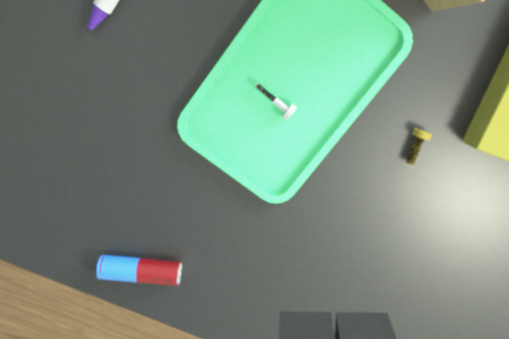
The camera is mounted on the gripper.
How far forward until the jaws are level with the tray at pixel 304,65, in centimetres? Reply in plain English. Along the tool axis, the tray at pixel 304,65 sits beyond the tool tip by 31.0 cm.
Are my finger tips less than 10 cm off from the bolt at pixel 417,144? no
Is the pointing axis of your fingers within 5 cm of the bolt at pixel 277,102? yes
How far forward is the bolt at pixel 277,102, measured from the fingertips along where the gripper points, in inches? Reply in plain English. The fingertips would come level with the bolt at pixel 277,102 after a forward move of 11.7 in.
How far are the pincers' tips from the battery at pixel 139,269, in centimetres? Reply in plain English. Measured from the fingertips, the battery at pixel 139,269 is 34.4 cm away.
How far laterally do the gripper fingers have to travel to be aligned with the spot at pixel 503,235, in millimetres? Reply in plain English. The TCP must translate sideways to align with the spot at pixel 503,235, by 184 mm right.
